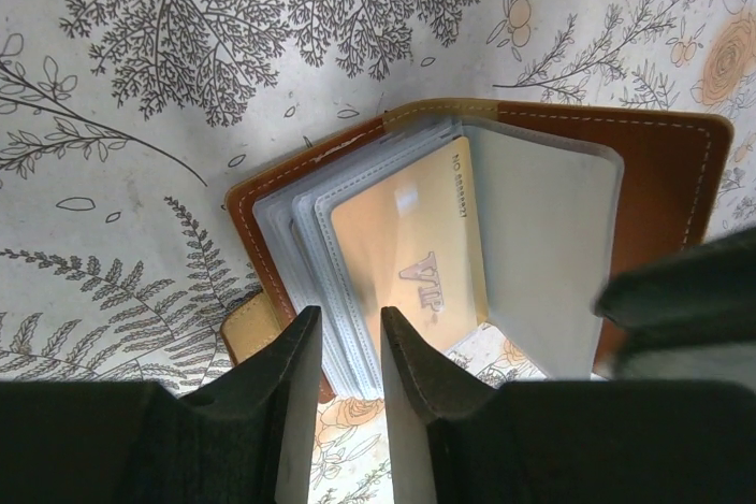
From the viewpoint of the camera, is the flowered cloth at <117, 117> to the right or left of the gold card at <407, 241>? left
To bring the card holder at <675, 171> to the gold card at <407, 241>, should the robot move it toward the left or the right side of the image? left
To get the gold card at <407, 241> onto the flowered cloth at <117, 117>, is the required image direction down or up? up
